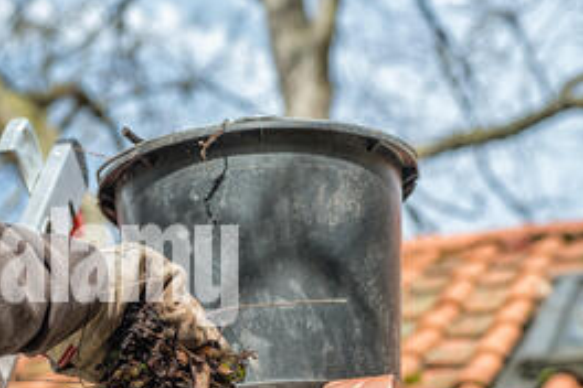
> What distance is the work glove located at 120,294 from the camera at? Measure in m.
Approx. 1.44 m.
> Let me know the depth of the bucket rim located at 246,124. Measure in m.
Approx. 1.64 m.
> Depth reading at the black plastic bucket located at 283,239? Measure in m.
Approx. 1.65 m.
